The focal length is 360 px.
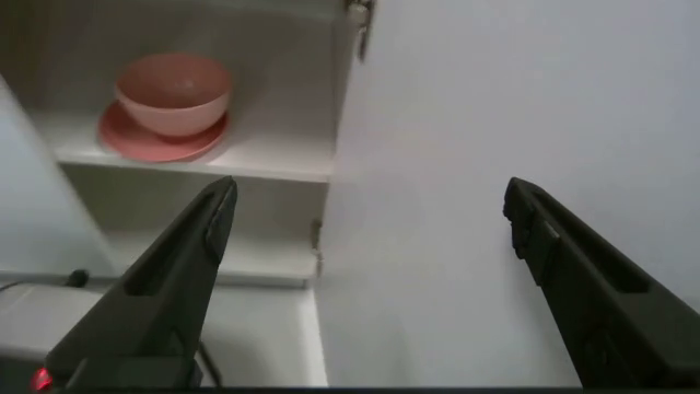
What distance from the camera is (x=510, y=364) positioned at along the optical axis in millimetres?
159

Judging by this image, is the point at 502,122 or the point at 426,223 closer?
the point at 502,122

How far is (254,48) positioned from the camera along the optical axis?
0.671 meters

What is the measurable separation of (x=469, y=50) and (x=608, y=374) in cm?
14.9

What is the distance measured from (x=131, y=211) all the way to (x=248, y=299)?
1.012ft

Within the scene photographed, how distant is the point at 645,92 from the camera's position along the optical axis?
0.099 meters

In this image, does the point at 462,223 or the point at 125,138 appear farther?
the point at 125,138

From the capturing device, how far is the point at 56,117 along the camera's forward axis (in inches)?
19.73

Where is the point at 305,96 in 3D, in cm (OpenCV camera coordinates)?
(-7.1, -17.3, 60.6)

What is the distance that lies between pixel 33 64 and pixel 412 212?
66.2 centimetres

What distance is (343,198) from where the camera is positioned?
0.447 m

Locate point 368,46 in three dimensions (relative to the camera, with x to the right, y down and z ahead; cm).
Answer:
(1.9, -13.8, 32.2)

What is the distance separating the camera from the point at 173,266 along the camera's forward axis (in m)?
0.086

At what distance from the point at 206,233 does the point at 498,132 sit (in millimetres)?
128

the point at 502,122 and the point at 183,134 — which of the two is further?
the point at 183,134

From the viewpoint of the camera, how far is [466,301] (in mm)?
190

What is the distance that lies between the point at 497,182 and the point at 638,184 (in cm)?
6.2

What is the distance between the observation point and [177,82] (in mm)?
524

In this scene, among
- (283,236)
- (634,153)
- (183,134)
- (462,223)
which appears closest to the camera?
(634,153)

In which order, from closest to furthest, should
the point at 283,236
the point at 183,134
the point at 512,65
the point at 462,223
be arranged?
the point at 512,65
the point at 462,223
the point at 183,134
the point at 283,236

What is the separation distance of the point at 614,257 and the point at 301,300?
2.561 ft

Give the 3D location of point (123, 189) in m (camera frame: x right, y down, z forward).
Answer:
(-0.484, -0.019, 0.767)

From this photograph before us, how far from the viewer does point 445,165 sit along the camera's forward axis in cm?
20.4
